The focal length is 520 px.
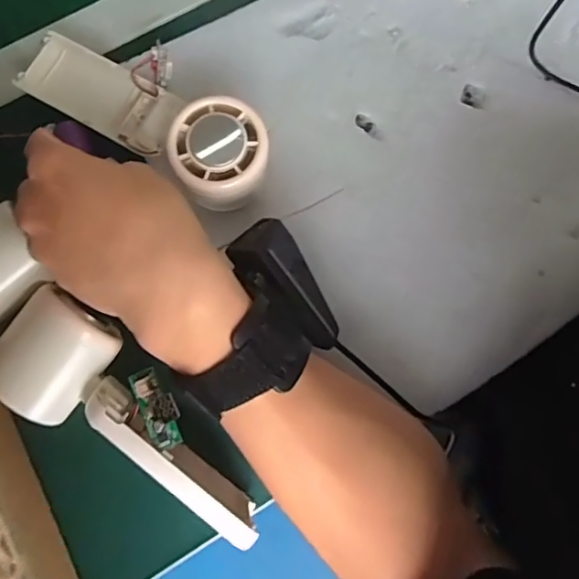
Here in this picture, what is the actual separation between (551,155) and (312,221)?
0.16 m

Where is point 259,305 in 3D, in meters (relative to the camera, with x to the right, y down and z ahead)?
(-0.015, 0.005, 0.239)

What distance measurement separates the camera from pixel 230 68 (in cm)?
32.9

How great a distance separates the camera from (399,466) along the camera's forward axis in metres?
0.28

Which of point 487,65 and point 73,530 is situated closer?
point 73,530

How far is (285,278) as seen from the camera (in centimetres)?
26.8

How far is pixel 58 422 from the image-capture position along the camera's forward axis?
28.3cm

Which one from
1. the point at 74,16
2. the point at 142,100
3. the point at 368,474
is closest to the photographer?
the point at 368,474

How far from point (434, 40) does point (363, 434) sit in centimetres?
25.4

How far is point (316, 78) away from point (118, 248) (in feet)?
0.65

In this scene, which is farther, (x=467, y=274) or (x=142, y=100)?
(x=467, y=274)

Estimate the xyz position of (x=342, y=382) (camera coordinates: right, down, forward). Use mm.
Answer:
(24, 42, 276)

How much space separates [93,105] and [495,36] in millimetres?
272

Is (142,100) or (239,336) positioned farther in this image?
(142,100)

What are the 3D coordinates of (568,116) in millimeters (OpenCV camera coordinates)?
(181, -116, 350)

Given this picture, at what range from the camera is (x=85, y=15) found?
33.6cm

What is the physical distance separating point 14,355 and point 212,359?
4.64 inches

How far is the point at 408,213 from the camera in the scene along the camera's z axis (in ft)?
1.11

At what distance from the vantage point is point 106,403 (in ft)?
0.91

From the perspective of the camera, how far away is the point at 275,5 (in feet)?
1.10

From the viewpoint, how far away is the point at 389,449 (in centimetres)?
27.7

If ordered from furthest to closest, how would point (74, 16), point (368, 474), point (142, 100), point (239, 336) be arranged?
point (74, 16) > point (142, 100) > point (368, 474) > point (239, 336)

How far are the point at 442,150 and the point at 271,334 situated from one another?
0.19 m
